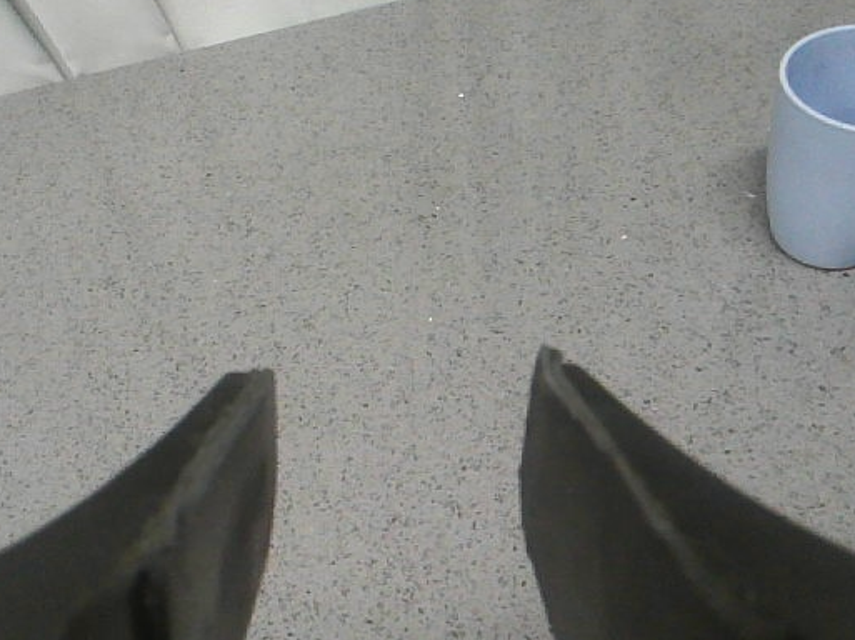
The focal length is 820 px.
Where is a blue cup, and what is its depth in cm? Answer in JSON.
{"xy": [845, 142], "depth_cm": 34.7}
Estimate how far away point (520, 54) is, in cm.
59.0
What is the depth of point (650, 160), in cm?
49.8
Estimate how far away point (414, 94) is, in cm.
57.8
